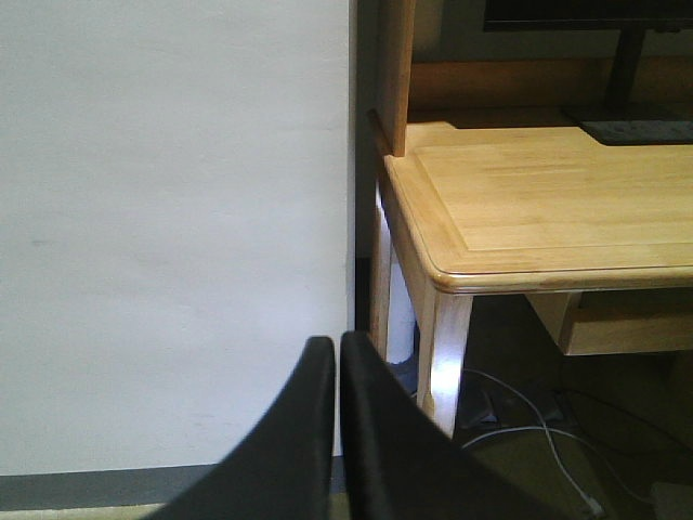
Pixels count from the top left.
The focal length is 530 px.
Let me check the distance from the spot at pixel 468,443 to the spot at pixel 528,457. In millimetres, please. A rough figure will do. The spot at pixel 528,457 lies at a distance from the spot at pixel 468,443 of about 129 millimeters.
Depth reading at the spot at pixel 583,483, in millimetres? A rough figure will do. Relative to the camera, the spot at pixel 583,483 sits at a depth of 1122 millimeters.
Estimate how far from the lens the spot at pixel 242,283 is. In millimetres, please. A rough figure will do. In camera coordinates, the spot at pixel 242,283 has a depth of 835 millimeters.
Tell me the distance between the camera and the spot at pixel 528,457. In millimetres, please. A rough figure will do. The estimated depth of the spot at pixel 528,457 from the camera is 1180 millimeters.
From where this photo was taken, how far away is the spot at pixel 49,432, in millimetres? A rough figure will do. The distance between the lens and the spot at pixel 49,432 is 968 millimeters.
Taking depth into account, what's the distance between the spot at pixel 537,189 and the spot at pixel 583,483, in millimetres? A rough figure will do. In the real scene, the spot at pixel 537,189 and the spot at pixel 583,483 are separated by 782 millimeters, point to point.
